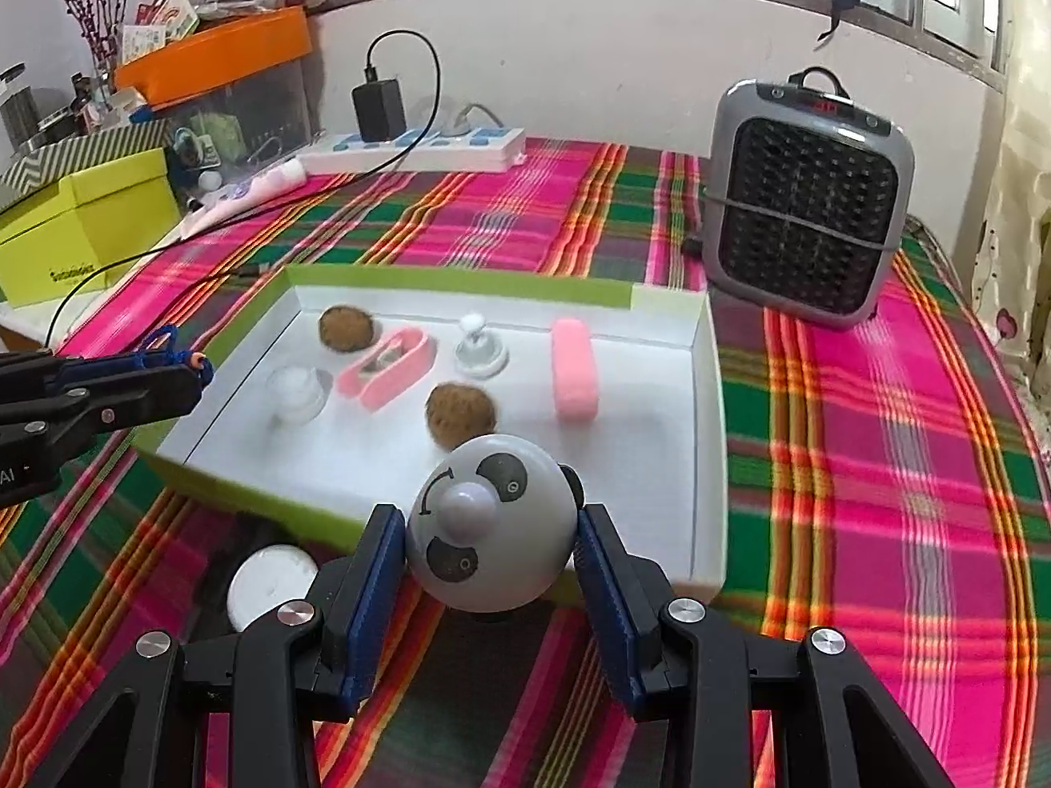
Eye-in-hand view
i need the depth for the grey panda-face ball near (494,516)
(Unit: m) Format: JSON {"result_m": 0.108}
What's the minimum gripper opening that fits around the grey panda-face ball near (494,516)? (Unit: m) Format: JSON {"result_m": 0.044}
